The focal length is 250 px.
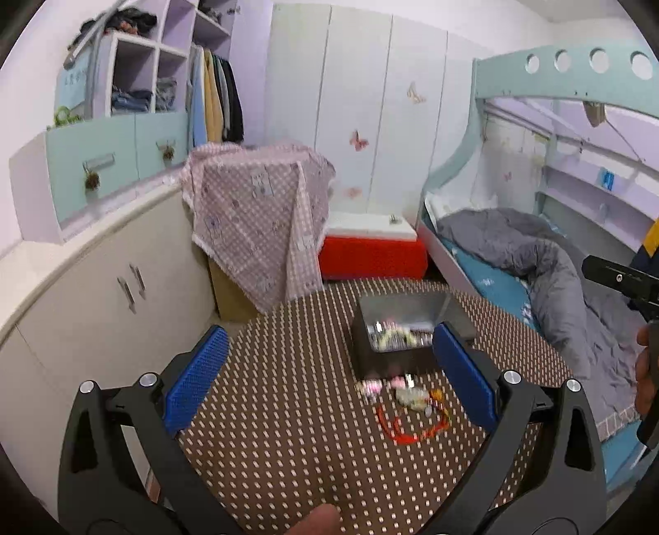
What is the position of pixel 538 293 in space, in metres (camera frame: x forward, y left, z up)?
(0.804, -0.885, -0.167)

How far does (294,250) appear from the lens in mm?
944

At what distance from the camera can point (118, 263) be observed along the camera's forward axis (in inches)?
19.87

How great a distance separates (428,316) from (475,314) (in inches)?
4.52

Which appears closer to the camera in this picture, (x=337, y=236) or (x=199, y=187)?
(x=199, y=187)

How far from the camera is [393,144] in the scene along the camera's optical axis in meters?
1.508

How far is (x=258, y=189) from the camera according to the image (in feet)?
2.989

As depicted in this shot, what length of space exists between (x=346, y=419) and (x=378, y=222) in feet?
4.720

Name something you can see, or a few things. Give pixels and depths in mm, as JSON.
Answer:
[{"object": "metal tin", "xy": [403, 322], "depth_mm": 356}, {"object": "dotted table", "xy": [288, 411], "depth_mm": 234}]

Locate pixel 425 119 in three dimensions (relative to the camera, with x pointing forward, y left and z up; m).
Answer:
(1.419, -0.623, 0.884)

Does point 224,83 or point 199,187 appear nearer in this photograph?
point 199,187

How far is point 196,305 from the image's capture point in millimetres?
1013

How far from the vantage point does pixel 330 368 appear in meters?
0.291

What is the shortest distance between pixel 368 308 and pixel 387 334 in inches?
1.99

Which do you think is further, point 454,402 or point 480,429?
point 454,402

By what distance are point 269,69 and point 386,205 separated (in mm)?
1210

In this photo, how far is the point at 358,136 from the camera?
148.8cm

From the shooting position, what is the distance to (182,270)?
0.874 meters
